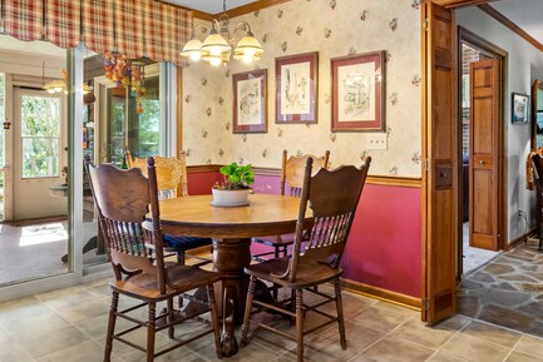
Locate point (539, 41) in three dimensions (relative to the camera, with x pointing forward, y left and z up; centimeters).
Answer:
(543, -349, 181)

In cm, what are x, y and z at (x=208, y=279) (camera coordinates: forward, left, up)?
(241, 33, -52)

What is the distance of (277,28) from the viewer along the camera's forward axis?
13.2 feet

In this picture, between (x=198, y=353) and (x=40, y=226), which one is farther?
(x=40, y=226)

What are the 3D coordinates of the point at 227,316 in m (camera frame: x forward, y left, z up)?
(2.72, 0.25, -0.80)

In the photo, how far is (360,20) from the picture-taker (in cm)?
337

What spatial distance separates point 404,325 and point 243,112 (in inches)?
98.6

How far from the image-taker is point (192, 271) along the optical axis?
249 centimetres

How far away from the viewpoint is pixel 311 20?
12.2 feet

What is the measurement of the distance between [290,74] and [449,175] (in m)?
1.70

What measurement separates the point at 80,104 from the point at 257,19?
70.3 inches

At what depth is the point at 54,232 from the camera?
5726mm

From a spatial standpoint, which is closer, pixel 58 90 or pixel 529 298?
pixel 529 298

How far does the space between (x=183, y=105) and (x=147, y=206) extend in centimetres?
248

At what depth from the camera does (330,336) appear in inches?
107

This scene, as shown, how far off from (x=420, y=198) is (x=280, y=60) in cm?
184

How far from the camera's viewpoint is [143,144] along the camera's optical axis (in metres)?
4.48

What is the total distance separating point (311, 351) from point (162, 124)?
2747mm

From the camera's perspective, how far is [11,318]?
313 centimetres

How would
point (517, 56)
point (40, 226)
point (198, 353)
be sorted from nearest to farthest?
point (198, 353), point (517, 56), point (40, 226)

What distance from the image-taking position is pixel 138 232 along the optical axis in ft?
7.26

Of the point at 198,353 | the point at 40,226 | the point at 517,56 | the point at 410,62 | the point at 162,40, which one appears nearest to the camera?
the point at 198,353
